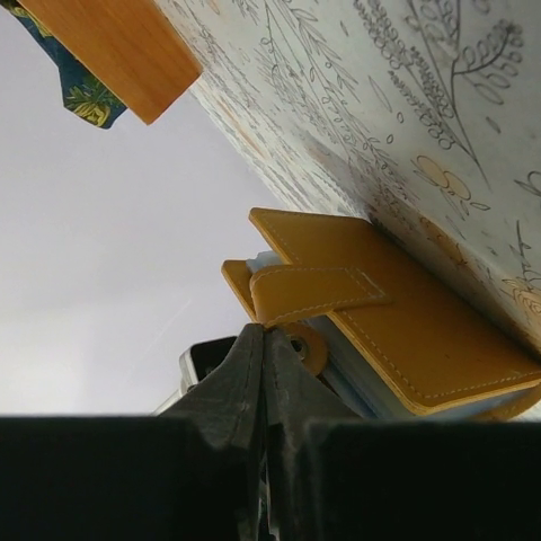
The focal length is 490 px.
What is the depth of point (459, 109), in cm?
7.9
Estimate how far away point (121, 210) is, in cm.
64.0
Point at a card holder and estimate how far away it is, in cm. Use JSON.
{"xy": [448, 363], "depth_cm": 14.4}
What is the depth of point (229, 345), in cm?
33.5
